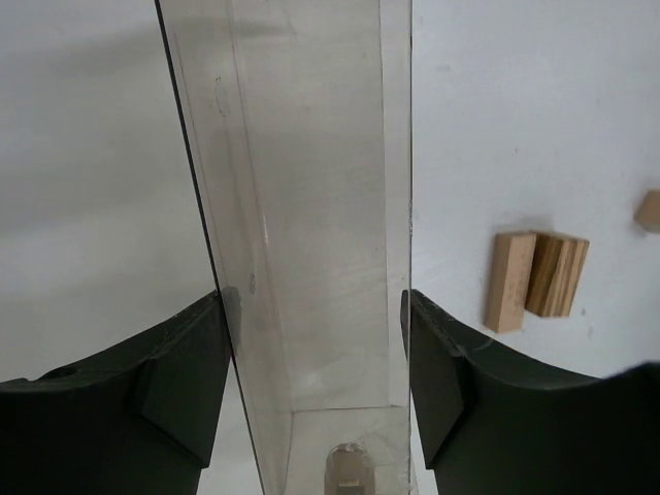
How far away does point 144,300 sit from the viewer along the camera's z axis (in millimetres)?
208

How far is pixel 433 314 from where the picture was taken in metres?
0.114

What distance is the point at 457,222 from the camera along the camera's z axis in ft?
0.895

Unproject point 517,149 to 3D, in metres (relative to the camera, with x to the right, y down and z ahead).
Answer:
(0.127, -0.072, 0.276)

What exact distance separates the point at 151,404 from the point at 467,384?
2.48 inches

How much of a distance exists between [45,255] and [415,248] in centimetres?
20.3

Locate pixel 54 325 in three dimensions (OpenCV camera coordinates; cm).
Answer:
(-13.6, 3.5, 19.4)

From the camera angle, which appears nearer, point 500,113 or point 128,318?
point 128,318

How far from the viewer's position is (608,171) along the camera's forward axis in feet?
1.046

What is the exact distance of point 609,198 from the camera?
32.8cm

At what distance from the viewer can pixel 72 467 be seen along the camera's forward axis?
0.060 m

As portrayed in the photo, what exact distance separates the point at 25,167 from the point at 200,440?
146mm

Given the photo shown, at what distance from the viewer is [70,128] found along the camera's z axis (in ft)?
0.575

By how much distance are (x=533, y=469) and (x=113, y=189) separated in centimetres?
19.6

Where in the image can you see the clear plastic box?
(309, 206)

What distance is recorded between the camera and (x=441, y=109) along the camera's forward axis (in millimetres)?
245

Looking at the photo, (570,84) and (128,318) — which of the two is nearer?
(128,318)

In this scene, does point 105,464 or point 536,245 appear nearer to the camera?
point 105,464
